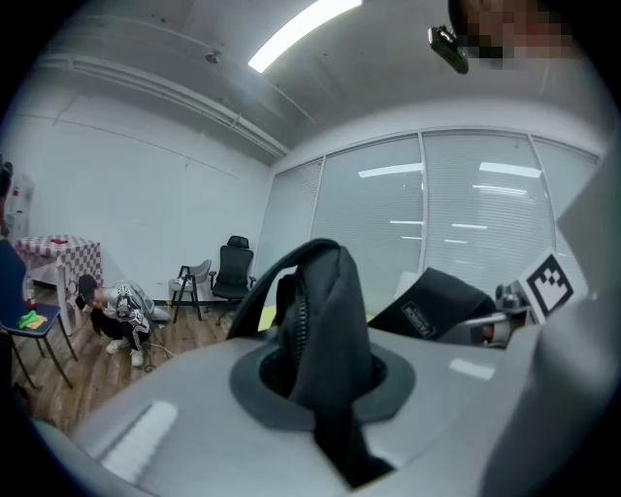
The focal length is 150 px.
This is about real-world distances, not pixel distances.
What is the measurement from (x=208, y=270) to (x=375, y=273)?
1970 millimetres

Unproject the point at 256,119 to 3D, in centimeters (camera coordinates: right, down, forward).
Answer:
(-99.2, -228.5, 200.1)

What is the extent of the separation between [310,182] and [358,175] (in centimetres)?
66.3

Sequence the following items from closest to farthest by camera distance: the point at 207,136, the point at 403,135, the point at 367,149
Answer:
the point at 403,135, the point at 367,149, the point at 207,136

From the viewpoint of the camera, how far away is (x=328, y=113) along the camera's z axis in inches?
72.37

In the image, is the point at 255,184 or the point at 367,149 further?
the point at 255,184

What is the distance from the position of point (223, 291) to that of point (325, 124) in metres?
2.827

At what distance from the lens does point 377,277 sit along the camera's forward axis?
110.1cm

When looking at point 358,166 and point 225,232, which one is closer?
point 358,166

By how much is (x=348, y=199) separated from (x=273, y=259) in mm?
1274

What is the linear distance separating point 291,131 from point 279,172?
37.08 inches

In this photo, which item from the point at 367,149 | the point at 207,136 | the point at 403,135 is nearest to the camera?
the point at 403,135

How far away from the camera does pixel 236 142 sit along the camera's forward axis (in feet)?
6.804

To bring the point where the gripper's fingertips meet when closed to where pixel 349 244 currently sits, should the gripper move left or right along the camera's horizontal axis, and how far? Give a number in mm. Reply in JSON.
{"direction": "right", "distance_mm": 333}

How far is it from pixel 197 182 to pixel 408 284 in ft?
9.005

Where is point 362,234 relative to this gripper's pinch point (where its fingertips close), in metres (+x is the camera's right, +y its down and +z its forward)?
(0.433, -0.179, 1.144)

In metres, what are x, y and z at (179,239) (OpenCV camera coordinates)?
(-1.881, -0.132, 1.655)

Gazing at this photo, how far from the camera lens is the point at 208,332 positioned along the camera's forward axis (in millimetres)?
1367

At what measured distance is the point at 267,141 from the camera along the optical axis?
6.640ft

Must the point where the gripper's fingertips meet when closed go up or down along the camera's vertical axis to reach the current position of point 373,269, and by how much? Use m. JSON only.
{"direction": "down", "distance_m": 0.117}

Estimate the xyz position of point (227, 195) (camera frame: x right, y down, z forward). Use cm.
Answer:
(-136.8, -85.3, 208.4)

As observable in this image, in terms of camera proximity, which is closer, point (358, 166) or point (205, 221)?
point (358, 166)

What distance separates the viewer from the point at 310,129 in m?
2.032

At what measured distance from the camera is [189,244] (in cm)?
175.9

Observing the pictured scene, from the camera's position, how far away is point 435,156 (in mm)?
899

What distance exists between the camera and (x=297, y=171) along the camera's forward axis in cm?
204.4

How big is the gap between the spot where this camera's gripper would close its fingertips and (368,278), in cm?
115.0
